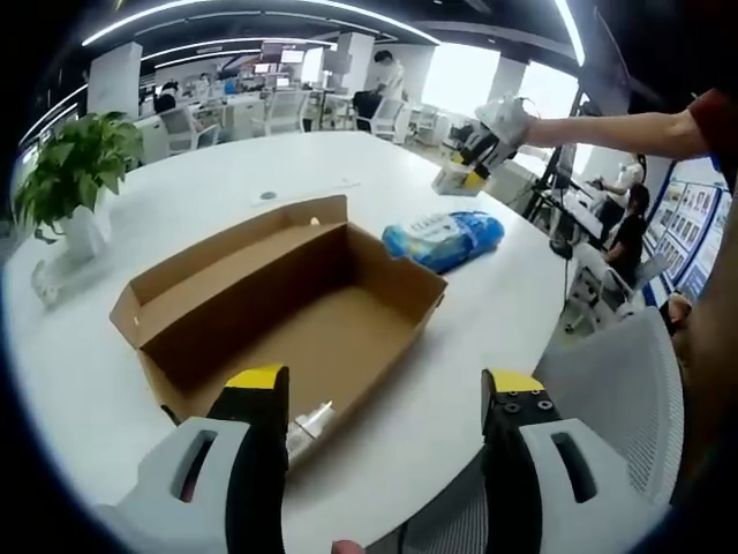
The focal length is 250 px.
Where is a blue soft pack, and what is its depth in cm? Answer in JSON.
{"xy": [442, 241], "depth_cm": 37.0}
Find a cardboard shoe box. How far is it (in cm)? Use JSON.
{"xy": [295, 289], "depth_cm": 28.7}
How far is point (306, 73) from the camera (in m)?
3.179
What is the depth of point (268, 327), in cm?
26.9
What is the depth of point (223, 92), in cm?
330.7
